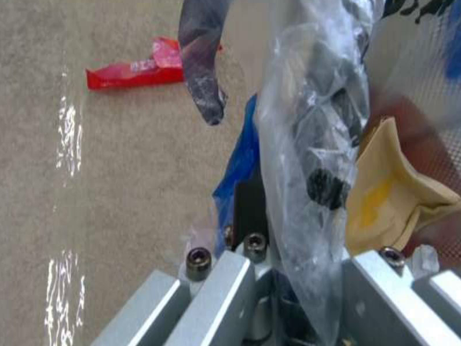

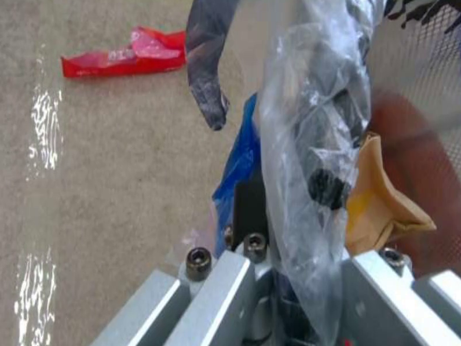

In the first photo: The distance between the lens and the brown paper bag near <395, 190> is 18.7 centimetres.
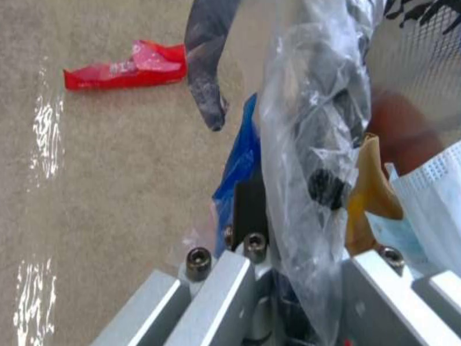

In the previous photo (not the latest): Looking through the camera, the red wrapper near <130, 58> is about 50.1 centimetres away.
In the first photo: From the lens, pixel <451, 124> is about 18.6 centimetres away.
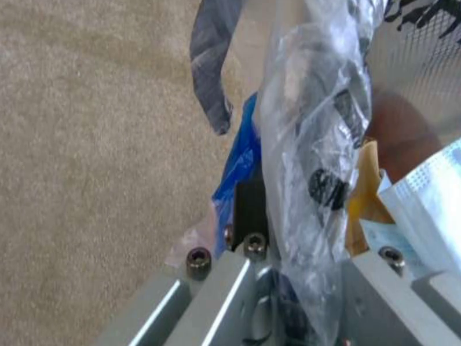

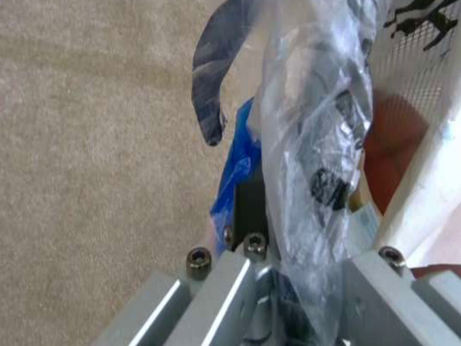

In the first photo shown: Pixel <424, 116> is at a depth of 19.4 centimetres.
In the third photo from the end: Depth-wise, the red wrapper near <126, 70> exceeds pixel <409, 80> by 33.4 centimetres.
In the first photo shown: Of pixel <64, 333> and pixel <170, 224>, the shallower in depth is pixel <64, 333>.
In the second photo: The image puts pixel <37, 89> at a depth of 46.0 centimetres.
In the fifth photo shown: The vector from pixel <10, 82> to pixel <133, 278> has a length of 32.4 centimetres.
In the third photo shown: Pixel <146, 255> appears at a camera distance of 43.5 centimetres.
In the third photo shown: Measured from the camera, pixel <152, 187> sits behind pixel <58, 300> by 8.3 centimetres.
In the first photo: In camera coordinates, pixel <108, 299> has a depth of 39.7 centimetres.
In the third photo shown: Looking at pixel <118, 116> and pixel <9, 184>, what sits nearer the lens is pixel <9, 184>.
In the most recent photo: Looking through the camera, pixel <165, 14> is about 65.3 centimetres away.
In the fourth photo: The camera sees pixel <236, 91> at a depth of 58.7 centimetres.
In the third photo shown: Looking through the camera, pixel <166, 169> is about 48.6 centimetres away.
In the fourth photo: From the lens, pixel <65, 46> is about 48.5 centimetres away.
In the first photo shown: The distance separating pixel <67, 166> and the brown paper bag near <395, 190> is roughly 43.8 centimetres.
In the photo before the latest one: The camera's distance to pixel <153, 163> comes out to 46.9 centimetres.
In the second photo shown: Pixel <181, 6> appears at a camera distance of 60.2 centimetres.
